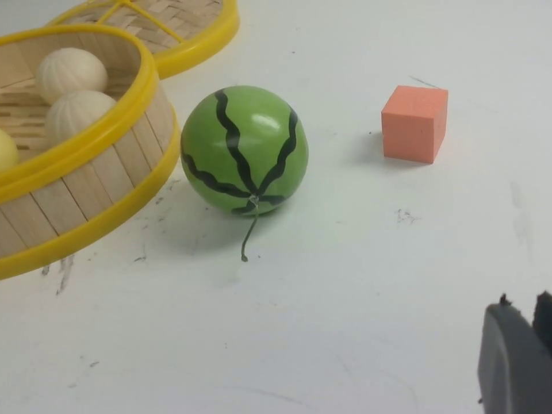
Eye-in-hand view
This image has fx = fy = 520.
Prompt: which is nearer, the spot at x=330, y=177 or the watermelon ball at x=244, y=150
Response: watermelon ball at x=244, y=150

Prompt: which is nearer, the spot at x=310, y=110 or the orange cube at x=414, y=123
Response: orange cube at x=414, y=123

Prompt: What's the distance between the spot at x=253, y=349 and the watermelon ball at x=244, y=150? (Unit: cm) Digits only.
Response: 10.2

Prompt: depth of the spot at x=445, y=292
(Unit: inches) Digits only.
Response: 10.0

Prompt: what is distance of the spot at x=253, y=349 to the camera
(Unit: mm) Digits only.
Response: 253

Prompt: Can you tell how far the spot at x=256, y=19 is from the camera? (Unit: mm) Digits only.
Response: 559

